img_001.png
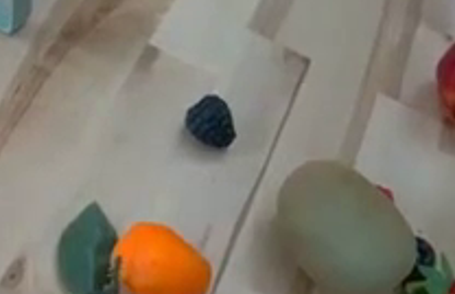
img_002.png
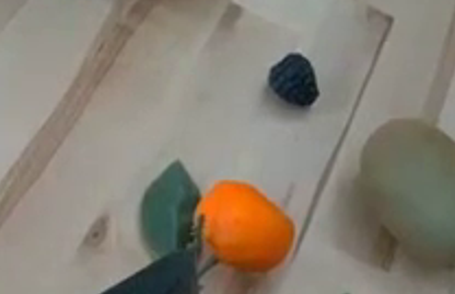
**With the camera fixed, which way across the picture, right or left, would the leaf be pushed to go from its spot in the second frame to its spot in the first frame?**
left

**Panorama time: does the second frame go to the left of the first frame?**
yes

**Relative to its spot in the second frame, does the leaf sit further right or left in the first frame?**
left

